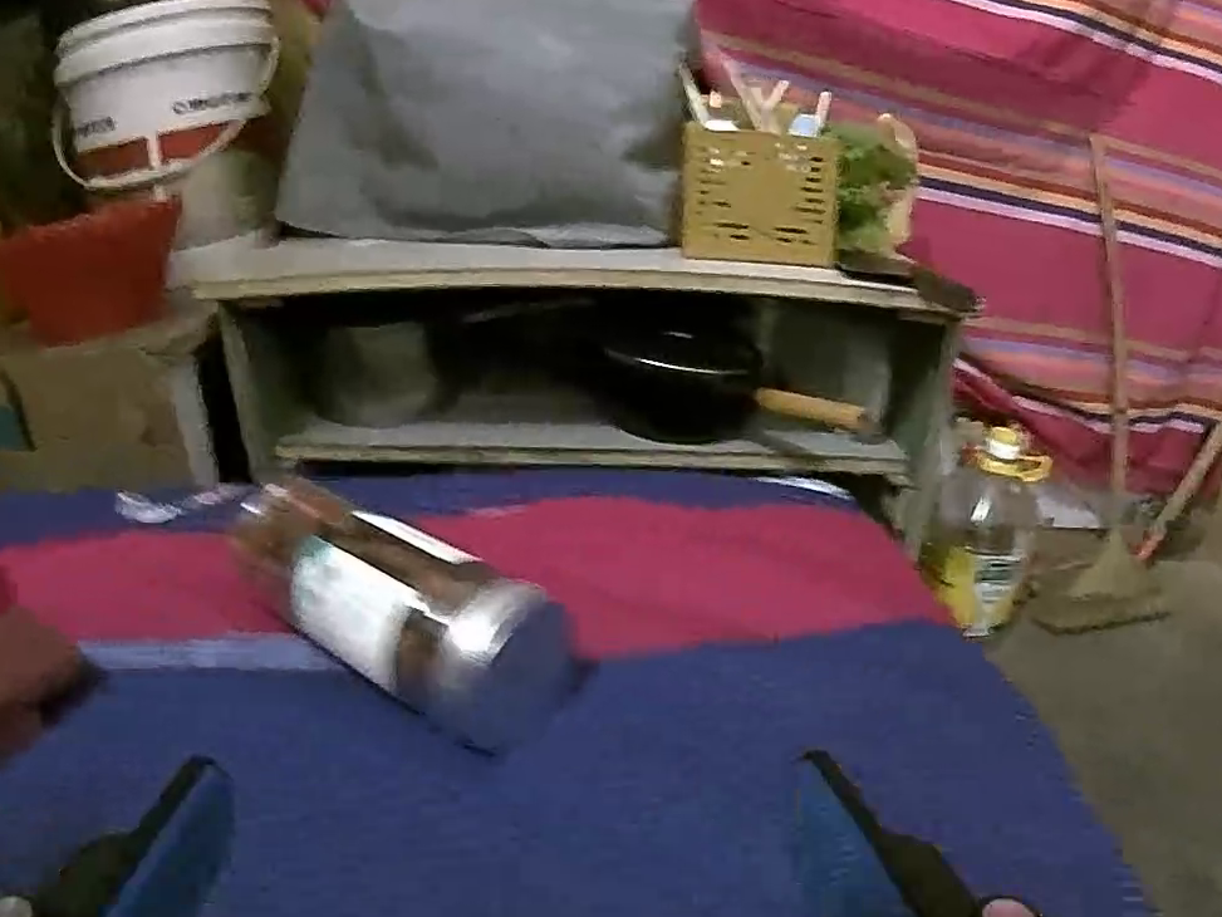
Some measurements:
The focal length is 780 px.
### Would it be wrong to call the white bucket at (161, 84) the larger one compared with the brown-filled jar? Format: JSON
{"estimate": "no"}

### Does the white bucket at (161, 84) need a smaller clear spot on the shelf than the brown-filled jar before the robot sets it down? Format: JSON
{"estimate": "no"}

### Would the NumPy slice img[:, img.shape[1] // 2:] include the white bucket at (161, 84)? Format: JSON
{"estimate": "no"}

